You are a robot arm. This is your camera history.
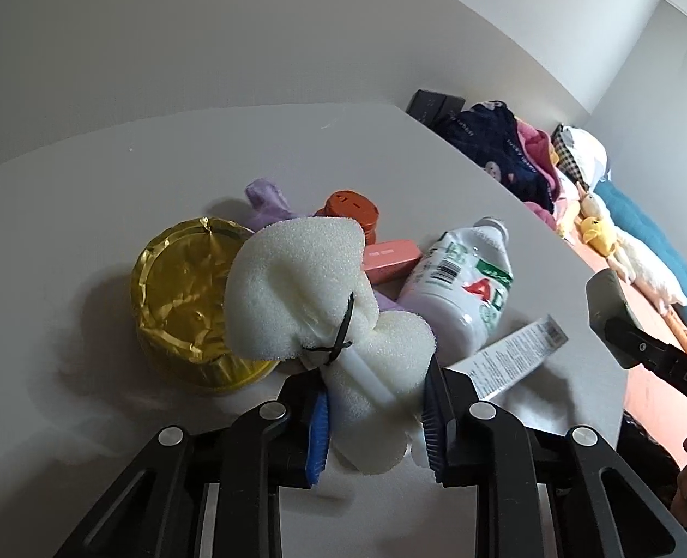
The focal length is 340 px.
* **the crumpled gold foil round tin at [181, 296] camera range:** 12.2 cm
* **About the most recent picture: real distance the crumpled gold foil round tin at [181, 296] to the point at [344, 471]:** 10.3 cm
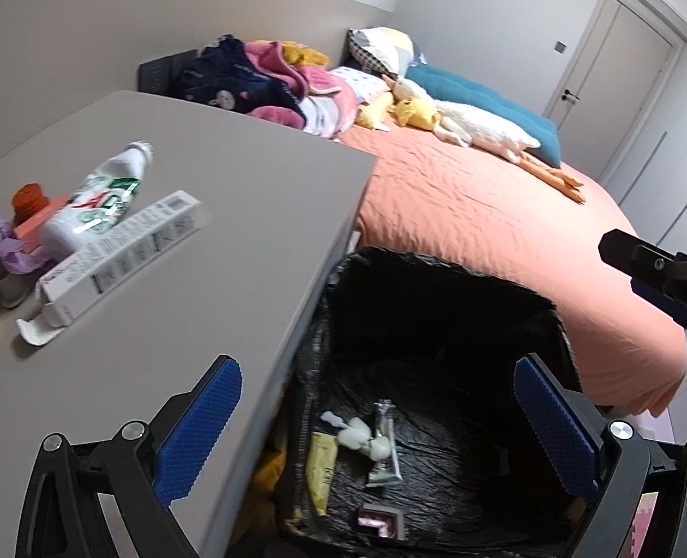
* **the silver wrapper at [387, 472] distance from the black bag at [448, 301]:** 26.1 cm
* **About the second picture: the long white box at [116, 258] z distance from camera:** 19.1 cm
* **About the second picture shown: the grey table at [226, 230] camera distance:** 26.6 cm
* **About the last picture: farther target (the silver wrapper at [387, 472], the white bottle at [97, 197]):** The silver wrapper
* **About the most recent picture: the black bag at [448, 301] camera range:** 46.5 cm
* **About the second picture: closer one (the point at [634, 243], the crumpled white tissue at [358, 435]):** The point at [634, 243]
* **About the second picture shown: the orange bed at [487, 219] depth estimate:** 97.1 cm
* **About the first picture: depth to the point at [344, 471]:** 13.5 cm
